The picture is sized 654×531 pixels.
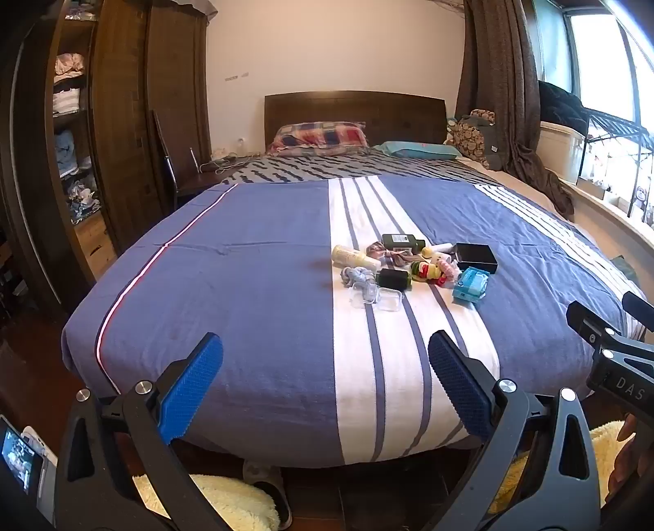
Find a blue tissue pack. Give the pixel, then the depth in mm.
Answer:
(471, 285), 314 mm

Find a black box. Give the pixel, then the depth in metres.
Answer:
(476, 257), 0.392 metres

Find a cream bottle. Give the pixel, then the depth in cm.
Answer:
(354, 258), 40.5 cm

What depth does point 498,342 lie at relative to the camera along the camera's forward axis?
256 millimetres

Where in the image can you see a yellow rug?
[229, 503]

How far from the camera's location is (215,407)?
238mm

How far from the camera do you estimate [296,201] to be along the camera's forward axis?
73.7cm

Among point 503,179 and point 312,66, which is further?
point 312,66

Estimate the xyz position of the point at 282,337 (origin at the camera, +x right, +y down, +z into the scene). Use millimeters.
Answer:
(-56, 90, 296)

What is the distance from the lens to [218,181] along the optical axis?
133.6 centimetres

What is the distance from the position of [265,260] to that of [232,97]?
199.4cm

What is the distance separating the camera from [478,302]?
31.7 cm

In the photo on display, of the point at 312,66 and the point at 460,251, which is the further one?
the point at 312,66

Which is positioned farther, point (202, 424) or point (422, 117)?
point (422, 117)

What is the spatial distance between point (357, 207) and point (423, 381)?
0.521 meters

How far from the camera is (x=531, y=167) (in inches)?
40.59

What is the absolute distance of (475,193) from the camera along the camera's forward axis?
0.838 meters

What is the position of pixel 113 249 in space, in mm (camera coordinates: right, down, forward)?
(-1206, -81, 1032)

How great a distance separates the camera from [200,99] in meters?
1.611

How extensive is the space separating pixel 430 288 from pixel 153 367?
0.409 metres

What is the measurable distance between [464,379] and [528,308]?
345mm

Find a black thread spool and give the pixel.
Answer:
(393,279)

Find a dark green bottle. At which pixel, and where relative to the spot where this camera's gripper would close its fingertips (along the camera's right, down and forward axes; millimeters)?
[403, 242], offset (136, -73, 311)
